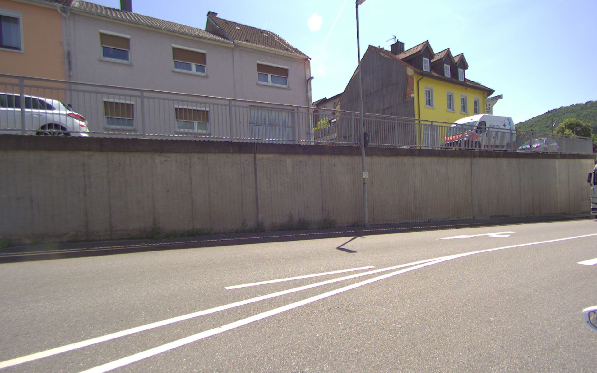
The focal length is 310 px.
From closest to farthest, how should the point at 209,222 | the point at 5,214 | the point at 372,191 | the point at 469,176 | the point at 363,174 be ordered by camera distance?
the point at 5,214 < the point at 209,222 < the point at 363,174 < the point at 372,191 < the point at 469,176

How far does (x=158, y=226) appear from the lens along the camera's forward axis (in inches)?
326

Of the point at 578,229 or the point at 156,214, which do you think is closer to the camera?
the point at 156,214

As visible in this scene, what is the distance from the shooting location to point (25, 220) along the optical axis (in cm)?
689

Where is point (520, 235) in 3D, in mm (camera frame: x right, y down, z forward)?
(7522, 1535, 10495)

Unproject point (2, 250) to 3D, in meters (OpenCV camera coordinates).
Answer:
(-5.98, 1.20, 6.15)

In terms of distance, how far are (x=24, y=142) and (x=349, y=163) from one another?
944 centimetres

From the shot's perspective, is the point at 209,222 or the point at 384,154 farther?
the point at 384,154

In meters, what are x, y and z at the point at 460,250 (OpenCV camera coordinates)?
(3.96, 1.48, 7.58)

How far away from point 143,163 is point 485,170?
656 inches

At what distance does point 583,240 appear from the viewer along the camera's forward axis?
9734 millimetres

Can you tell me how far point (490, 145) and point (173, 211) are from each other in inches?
690

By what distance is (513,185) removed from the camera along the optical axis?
60.1 ft

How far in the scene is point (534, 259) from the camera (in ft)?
22.6

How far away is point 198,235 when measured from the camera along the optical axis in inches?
336

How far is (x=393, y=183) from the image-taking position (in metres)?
13.0

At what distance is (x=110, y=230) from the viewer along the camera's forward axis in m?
7.71

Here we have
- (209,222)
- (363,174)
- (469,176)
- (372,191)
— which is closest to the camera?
(209,222)

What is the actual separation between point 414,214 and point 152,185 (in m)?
10.6

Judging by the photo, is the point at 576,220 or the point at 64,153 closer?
the point at 64,153

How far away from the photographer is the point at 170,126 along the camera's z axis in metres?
15.4

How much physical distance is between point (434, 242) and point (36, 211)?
10.0m

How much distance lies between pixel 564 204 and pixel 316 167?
21.5 m
